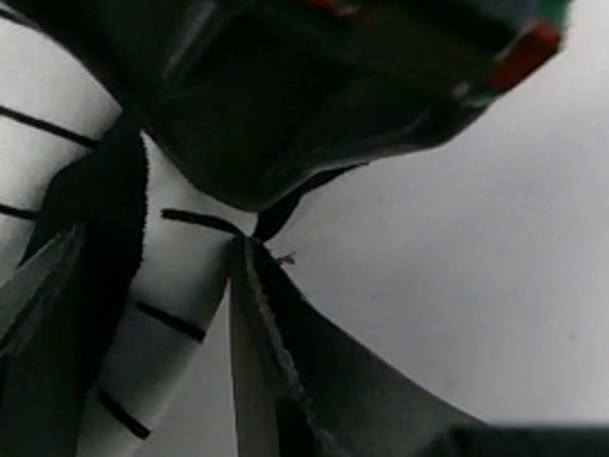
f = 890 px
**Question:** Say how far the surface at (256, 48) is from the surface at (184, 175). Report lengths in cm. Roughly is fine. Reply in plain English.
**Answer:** The estimated distance from the surface at (184, 175) to the surface at (256, 48) is 4 centimeters.

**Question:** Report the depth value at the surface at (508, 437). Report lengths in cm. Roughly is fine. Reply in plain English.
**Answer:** From the viewpoint of this photo, the surface at (508, 437) is 4 centimeters away.

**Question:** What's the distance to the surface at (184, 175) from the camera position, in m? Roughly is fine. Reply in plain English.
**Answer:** Relative to the camera, the surface at (184, 175) sits at a depth of 0.14 meters.

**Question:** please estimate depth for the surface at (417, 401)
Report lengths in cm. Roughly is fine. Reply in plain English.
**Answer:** The surface at (417, 401) lies at roughly 8 centimeters from the camera.

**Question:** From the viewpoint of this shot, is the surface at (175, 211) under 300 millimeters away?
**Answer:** Yes

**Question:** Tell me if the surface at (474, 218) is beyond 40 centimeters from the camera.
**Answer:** No

